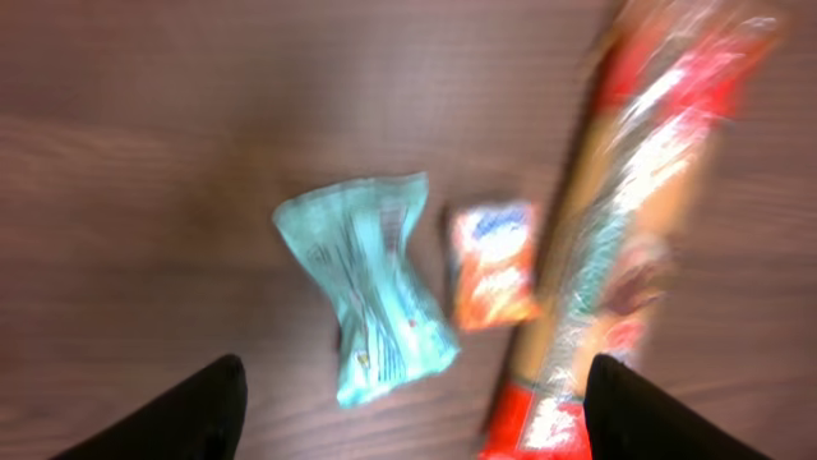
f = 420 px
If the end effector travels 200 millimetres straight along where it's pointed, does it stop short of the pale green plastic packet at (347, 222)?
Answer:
no
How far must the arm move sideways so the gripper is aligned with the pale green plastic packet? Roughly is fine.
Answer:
34 millimetres left
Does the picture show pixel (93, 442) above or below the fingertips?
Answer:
below
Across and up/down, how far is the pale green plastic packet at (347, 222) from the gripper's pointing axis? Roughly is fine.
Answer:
34 millimetres left, then 27 millimetres down
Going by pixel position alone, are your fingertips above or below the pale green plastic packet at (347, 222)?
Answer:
below
